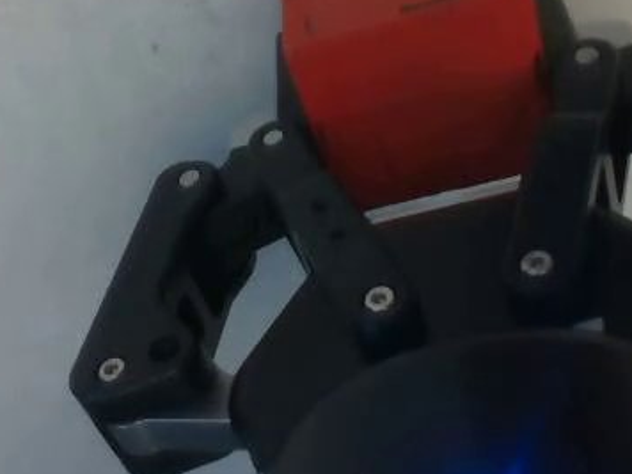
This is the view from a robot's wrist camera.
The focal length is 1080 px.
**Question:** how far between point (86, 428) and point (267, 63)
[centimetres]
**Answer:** 16.1 cm

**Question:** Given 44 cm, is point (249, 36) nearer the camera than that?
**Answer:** yep

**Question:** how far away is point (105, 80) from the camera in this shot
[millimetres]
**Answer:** 273 mm

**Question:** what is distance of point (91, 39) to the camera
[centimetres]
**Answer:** 26.5 cm

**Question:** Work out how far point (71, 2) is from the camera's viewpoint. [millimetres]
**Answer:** 257 mm

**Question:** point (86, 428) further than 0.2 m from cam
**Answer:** yep

